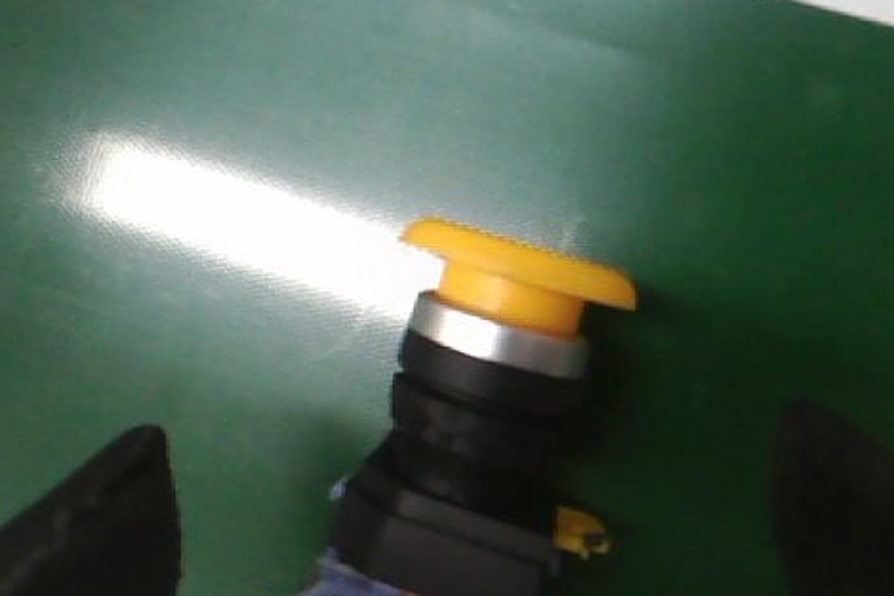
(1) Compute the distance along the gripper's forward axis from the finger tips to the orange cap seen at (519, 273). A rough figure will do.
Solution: The orange cap seen at (519, 273) is 3cm ahead.
